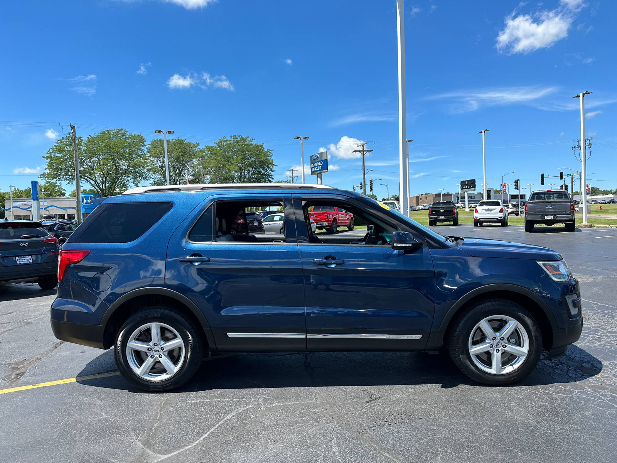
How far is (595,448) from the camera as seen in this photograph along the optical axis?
260cm

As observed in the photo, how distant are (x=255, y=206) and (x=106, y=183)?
53411 millimetres

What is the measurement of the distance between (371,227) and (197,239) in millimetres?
1831

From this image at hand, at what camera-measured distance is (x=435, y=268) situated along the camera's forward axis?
11.4 ft

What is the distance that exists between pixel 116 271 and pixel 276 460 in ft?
6.97

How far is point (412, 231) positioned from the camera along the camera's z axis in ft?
11.9

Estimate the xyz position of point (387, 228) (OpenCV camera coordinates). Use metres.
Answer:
(0.73, -0.03, 3.75)

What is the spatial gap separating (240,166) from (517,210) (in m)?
40.5

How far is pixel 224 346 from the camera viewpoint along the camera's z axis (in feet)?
11.7

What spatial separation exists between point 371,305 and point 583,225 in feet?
78.8

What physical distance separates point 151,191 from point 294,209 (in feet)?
4.58

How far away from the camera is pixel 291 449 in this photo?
8.79ft

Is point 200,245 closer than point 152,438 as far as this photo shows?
No

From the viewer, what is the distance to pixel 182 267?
3539 mm

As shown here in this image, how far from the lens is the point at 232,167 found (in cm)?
5172

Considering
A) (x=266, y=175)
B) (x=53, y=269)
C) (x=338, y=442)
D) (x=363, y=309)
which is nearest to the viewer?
(x=338, y=442)

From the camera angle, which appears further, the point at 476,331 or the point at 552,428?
the point at 476,331

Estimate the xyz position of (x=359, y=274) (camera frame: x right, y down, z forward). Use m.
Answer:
(0.43, 0.36, 3.46)

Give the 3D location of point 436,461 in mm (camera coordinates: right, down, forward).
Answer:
(790, 1417, 2510)

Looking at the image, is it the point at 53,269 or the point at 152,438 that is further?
the point at 53,269

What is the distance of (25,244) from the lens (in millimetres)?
8234

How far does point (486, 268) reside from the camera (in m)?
3.46

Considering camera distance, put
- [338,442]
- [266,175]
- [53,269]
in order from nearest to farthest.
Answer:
[338,442] < [53,269] < [266,175]
